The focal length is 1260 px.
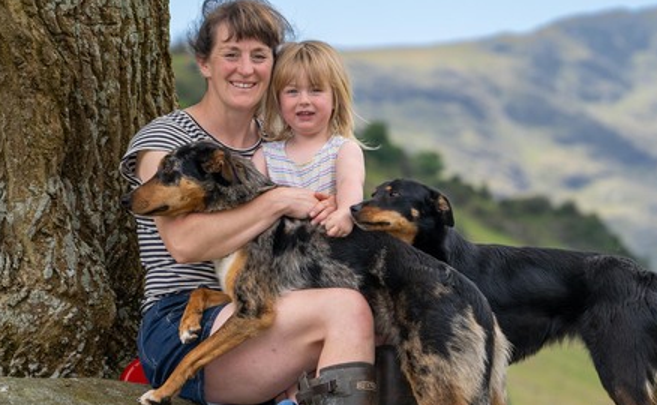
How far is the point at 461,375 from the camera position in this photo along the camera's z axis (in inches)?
255

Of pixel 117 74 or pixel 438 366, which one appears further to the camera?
pixel 117 74

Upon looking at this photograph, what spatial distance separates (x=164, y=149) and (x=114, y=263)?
4.16 feet

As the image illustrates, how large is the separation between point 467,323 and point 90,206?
278 centimetres

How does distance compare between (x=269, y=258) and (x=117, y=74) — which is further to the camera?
(x=117, y=74)

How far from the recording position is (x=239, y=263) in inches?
271

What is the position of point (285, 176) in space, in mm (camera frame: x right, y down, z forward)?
(-254, -155, 7473)

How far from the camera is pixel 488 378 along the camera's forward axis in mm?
6667

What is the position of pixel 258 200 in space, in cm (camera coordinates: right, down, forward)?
(-38, -1, 692)

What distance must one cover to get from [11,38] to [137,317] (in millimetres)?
1975

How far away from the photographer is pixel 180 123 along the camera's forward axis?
7.51 meters

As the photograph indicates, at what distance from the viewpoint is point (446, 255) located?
760cm

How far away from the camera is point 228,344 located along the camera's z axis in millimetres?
6683

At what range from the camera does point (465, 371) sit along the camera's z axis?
647 centimetres

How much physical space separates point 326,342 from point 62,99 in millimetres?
2523

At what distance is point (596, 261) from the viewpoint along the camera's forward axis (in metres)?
7.75

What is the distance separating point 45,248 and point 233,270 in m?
1.64

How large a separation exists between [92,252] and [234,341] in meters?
1.74

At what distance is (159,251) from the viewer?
24.2 ft

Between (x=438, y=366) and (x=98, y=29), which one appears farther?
(x=98, y=29)

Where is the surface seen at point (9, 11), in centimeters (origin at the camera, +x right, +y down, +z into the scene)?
(-195, -117, 777)
